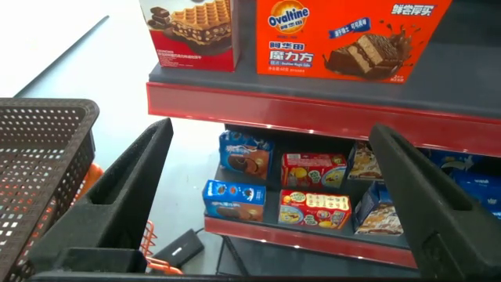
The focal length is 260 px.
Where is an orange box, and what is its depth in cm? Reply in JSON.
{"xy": [341, 39], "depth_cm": 26.4}
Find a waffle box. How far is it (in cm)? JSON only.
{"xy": [192, 26], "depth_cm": 27.9}
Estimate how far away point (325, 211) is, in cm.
55.7
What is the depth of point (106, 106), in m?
1.803
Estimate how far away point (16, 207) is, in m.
0.352
